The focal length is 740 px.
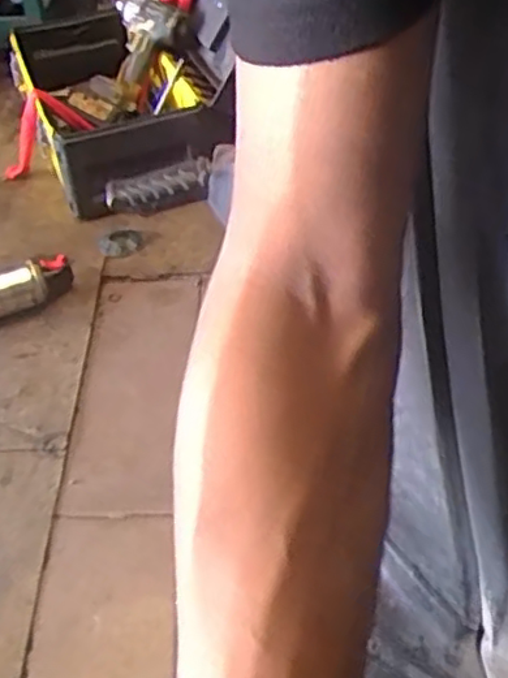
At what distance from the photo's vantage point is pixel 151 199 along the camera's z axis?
56.0 cm

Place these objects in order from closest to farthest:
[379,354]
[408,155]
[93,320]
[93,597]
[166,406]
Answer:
1. [408,155]
2. [379,354]
3. [93,597]
4. [166,406]
5. [93,320]

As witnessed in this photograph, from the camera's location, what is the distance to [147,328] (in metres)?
0.999

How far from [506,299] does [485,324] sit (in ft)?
0.050

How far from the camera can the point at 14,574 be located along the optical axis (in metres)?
0.773

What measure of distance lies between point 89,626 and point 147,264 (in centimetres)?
56.9

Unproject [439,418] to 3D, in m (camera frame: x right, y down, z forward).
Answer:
(0.081, 0.035, 0.329)

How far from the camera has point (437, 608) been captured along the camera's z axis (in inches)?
15.21

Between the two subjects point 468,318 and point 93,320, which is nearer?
point 468,318

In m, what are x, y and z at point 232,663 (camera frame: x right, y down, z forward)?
(-0.007, 0.102, 0.230)

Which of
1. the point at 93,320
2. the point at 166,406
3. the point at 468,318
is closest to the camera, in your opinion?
the point at 468,318

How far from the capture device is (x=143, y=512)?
80.7cm

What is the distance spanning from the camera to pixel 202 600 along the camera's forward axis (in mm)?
236

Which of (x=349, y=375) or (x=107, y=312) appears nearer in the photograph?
(x=349, y=375)

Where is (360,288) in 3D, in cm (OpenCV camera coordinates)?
(3.4, -1.6, 24.6)

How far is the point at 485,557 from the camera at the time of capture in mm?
337

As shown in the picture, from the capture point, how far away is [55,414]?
0.933 m

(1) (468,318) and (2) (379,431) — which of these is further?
(1) (468,318)

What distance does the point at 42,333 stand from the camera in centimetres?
103.2

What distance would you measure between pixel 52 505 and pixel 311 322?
669 mm

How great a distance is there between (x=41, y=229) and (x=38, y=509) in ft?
1.904

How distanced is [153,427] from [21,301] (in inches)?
12.35

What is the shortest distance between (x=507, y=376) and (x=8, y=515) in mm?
688
